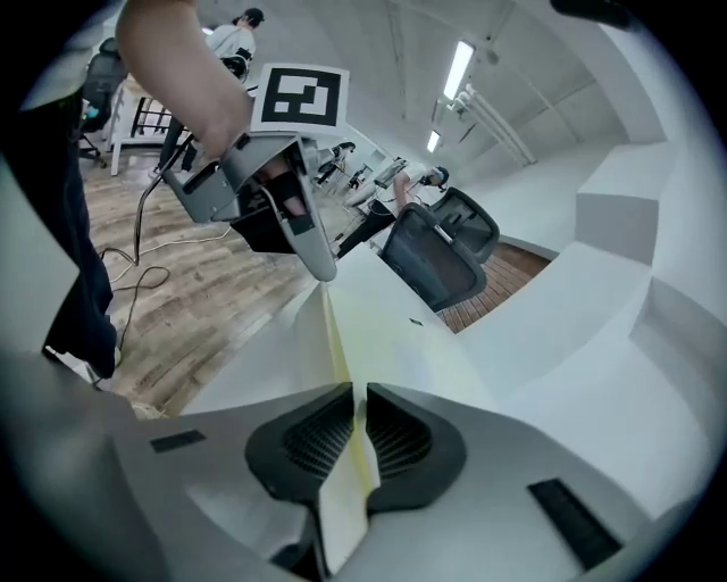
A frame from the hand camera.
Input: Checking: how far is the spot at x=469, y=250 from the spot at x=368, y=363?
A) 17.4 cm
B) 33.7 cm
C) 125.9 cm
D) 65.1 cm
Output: D
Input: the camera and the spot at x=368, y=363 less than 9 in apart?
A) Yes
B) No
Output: A
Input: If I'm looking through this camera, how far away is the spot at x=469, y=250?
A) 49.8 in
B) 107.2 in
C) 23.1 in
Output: C
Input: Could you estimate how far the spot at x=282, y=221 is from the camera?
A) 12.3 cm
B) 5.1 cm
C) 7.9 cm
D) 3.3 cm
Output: A
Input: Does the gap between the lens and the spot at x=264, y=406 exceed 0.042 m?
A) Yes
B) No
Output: A
